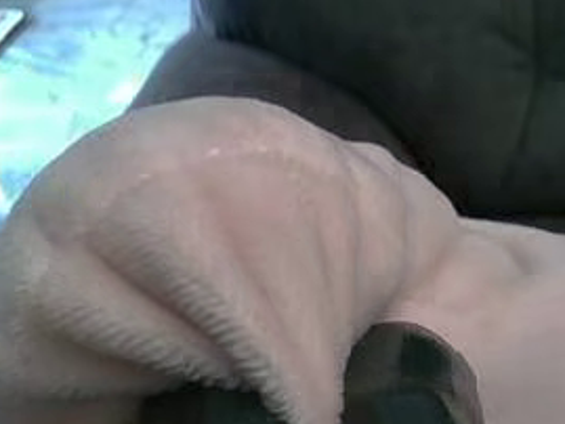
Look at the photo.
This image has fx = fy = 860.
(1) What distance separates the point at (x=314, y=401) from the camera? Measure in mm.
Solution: 69 mm, roughly.
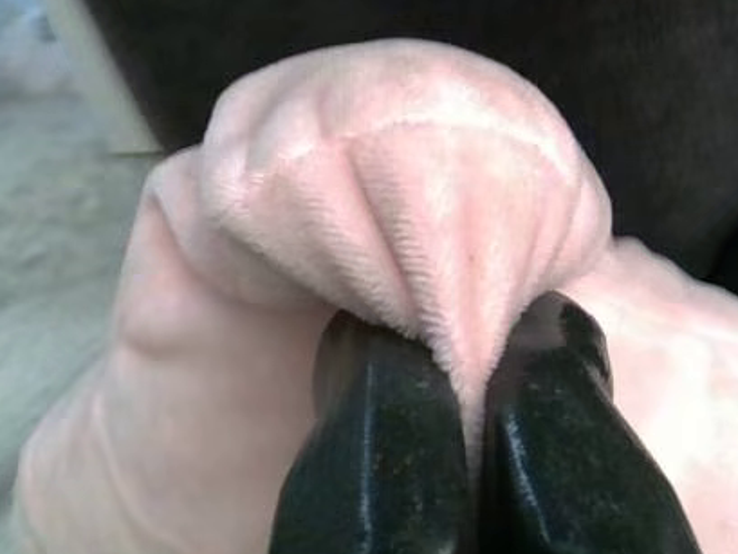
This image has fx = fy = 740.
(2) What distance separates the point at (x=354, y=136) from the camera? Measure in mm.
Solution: 78 mm, roughly.
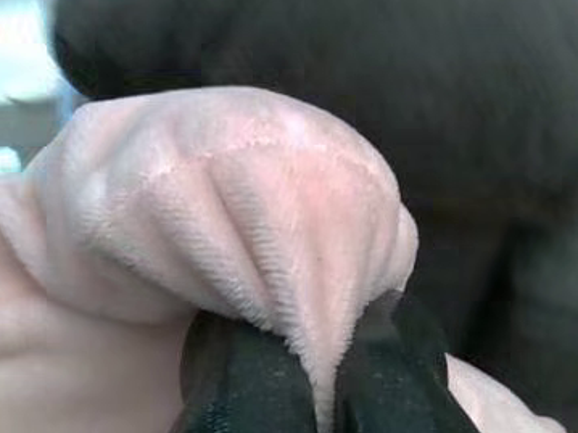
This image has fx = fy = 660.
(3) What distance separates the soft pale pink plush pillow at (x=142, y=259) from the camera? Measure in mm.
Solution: 77 mm, roughly.
